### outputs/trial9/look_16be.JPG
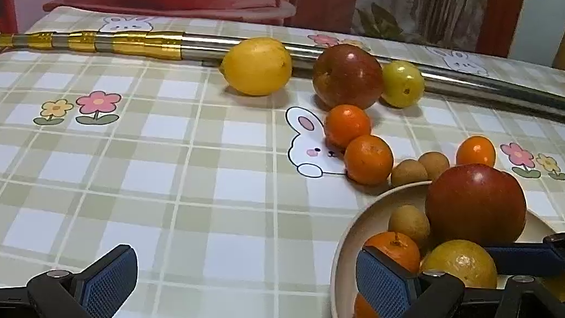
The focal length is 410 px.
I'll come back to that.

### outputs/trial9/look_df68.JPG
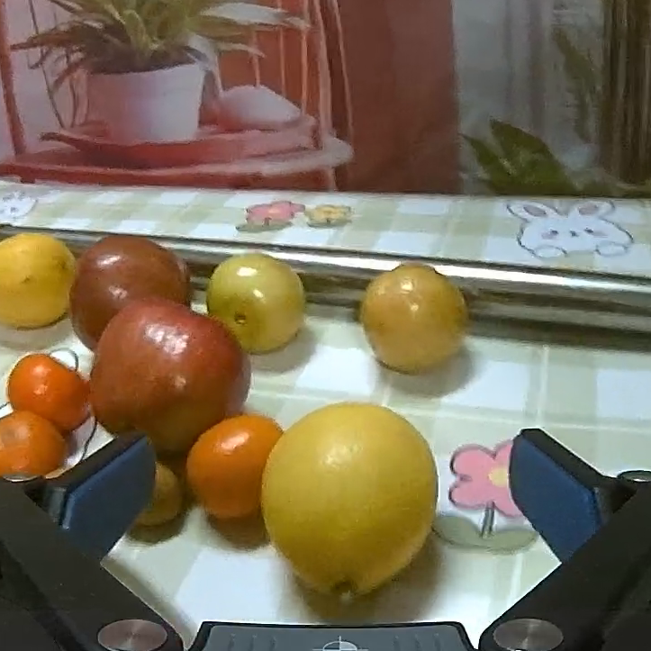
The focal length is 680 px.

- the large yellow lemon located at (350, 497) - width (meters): 0.056
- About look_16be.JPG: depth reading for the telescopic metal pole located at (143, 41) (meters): 0.421
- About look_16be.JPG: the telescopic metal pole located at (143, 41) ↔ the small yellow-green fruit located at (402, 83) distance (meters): 0.271
